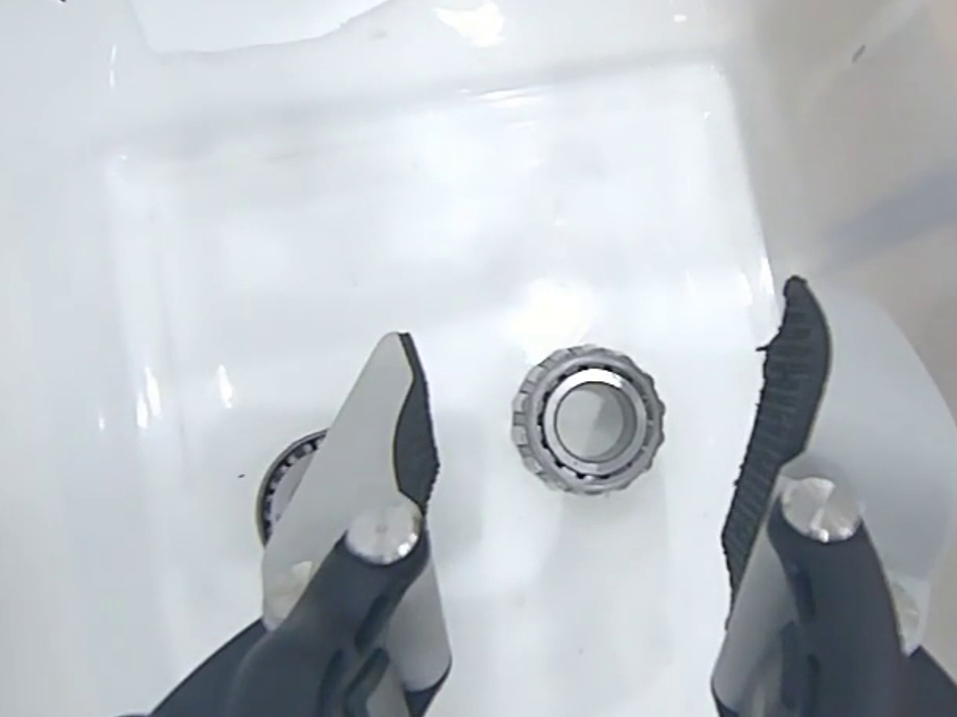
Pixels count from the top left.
Prompt: What gripper opening do I need for the small ribbed metal bearing, in cm?
Response: 3.7 cm.

Prompt: i need the depth for the small ribbed metal bearing
Report lengths in cm.
Response: 19.2 cm.

